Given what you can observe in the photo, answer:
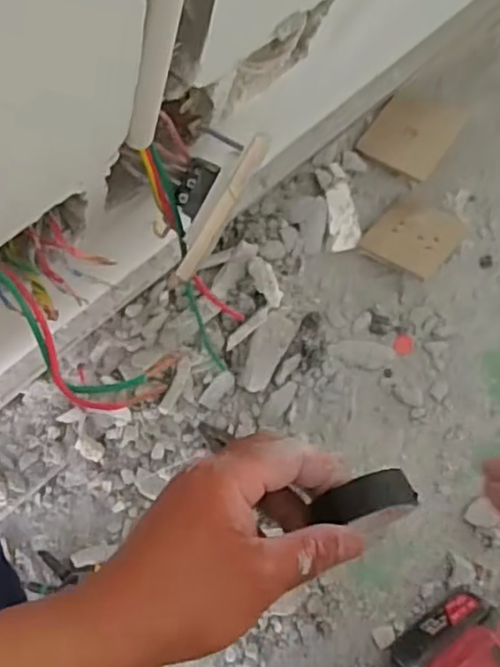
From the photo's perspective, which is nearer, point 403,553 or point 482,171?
point 403,553

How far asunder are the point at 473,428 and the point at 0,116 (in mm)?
580

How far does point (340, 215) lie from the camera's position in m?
0.76

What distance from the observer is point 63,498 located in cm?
66.0

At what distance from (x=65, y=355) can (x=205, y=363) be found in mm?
141

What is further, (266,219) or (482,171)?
(482,171)

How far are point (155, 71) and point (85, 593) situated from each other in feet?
0.70

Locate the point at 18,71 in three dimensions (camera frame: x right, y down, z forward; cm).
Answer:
(-15.2, -17.0, 45.3)

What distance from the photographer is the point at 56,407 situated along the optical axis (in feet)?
2.12

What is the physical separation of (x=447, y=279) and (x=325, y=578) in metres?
0.36

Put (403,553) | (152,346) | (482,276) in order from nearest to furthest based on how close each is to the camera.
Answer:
1. (152,346)
2. (403,553)
3. (482,276)

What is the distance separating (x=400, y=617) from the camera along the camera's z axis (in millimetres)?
719

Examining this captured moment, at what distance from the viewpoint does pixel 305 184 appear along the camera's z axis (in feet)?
2.48

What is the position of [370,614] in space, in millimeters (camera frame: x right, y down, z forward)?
(130, 302, 713)

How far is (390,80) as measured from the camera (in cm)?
73.9

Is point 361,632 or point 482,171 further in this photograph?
point 482,171

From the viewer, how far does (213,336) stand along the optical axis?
699 millimetres

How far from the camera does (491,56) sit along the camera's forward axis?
85.2 centimetres

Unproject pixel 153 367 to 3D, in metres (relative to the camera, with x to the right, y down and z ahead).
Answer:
(-0.095, 0.033, 0.663)

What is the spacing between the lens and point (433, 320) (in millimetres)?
779

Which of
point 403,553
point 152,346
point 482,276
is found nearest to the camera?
point 152,346

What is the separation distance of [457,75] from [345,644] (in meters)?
0.65

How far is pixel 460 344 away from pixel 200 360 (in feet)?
0.99
